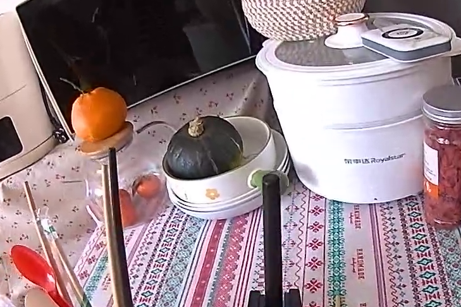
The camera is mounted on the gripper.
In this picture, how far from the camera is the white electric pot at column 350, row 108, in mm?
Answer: ~365 mm
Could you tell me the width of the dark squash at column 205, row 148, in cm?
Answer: ~10 cm
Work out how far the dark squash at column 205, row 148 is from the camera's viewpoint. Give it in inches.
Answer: ~18 in
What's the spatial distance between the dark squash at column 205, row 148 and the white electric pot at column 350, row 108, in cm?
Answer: ~19 cm
